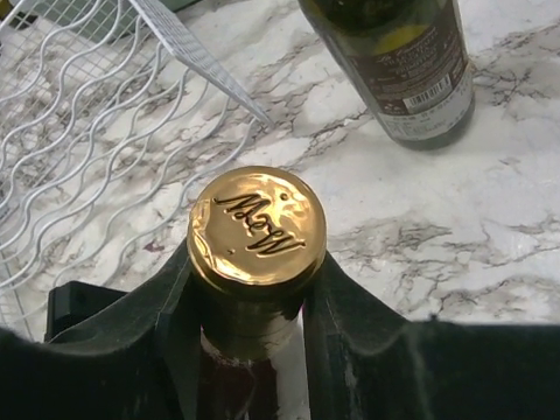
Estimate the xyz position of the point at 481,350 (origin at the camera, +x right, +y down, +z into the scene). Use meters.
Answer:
(0.014, 0.010, 0.033)

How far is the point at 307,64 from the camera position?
435 mm

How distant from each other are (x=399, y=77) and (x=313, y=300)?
0.580 ft

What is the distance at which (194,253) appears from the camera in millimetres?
103

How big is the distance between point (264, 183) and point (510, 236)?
27.8 cm

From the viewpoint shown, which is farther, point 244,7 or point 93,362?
point 244,7

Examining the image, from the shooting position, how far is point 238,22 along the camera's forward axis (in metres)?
0.48

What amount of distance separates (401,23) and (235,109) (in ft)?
0.90

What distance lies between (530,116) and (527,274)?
118 mm

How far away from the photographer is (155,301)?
0.09m

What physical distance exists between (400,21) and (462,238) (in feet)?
0.62

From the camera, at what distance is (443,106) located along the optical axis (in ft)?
0.96

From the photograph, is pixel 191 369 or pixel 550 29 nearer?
pixel 191 369

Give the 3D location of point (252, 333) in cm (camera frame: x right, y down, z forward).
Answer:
(-0.7, 3.3, 12.6)

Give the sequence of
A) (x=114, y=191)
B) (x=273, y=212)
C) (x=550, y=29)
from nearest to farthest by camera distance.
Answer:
(x=273, y=212) < (x=550, y=29) < (x=114, y=191)

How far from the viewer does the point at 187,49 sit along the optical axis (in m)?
0.36

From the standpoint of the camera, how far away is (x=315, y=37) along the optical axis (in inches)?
17.27

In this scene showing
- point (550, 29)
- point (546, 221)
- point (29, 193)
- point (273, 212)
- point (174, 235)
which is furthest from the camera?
point (29, 193)

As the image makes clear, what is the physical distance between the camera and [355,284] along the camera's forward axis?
4.01 inches

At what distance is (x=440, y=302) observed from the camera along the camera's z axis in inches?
13.36

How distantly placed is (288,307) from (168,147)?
0.40 meters

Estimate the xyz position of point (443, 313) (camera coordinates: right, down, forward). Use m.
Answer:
(0.119, 0.075, 0.337)

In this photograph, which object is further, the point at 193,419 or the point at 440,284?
the point at 440,284
